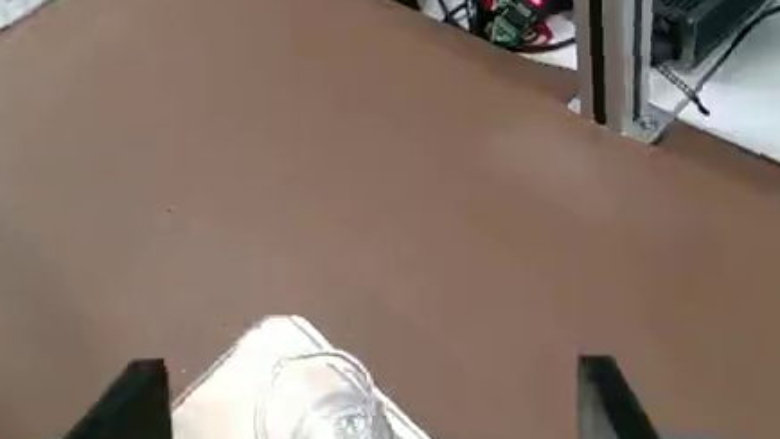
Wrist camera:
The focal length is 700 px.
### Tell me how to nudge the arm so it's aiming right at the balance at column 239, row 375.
left 9.9 cm / down 13.0 cm

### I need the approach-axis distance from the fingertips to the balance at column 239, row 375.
24.7 cm

